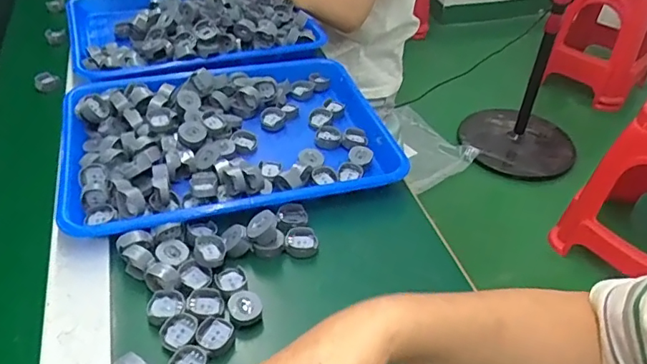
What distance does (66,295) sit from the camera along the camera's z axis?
422 mm

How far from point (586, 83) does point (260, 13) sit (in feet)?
5.294

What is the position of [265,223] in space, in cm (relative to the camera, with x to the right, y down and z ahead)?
(-5.0, 3.5, 45.0)

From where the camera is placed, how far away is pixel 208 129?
0.545m

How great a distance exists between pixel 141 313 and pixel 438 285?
9.72 inches

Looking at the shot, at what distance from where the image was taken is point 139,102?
0.559 metres

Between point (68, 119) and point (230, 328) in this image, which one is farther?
point (68, 119)

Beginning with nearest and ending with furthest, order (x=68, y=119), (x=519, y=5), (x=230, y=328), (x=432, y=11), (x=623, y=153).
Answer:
(x=230, y=328) → (x=68, y=119) → (x=623, y=153) → (x=432, y=11) → (x=519, y=5)

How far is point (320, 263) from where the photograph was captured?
0.464 m

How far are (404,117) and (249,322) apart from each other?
145.3cm

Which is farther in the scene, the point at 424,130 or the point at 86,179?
the point at 424,130

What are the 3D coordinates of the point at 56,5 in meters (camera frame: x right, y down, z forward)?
(-0.421, -0.278, 0.823)

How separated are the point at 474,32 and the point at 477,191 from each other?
3.866ft

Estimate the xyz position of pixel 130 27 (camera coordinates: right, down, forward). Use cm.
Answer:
(-25.7, -20.6, 69.7)

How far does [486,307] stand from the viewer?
354 mm

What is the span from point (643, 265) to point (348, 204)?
3.610 ft

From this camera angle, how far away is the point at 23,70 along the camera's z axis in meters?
0.690

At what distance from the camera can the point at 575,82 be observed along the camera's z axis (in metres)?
1.919

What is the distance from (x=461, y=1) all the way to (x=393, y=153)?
1891mm

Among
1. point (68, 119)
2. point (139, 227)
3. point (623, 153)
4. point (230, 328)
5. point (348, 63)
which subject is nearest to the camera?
point (230, 328)

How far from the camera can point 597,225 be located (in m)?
1.320

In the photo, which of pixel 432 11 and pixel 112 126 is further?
pixel 432 11

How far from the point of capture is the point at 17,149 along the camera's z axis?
597mm
